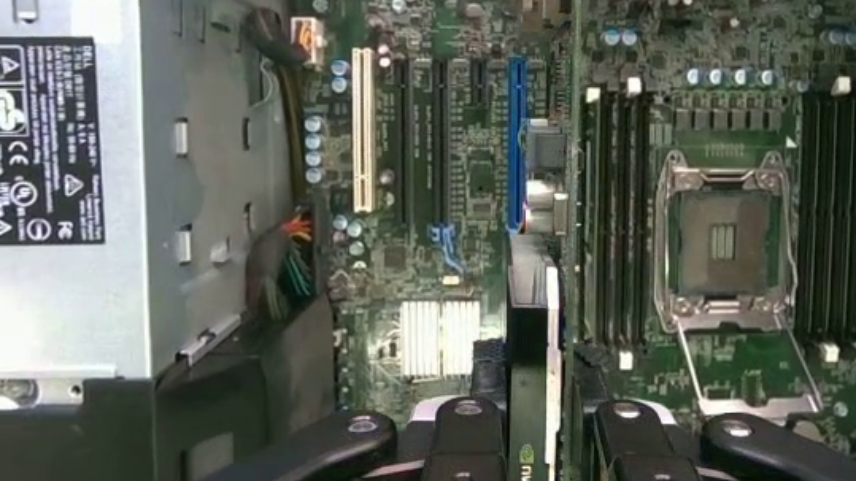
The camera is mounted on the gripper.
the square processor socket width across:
0.056 m
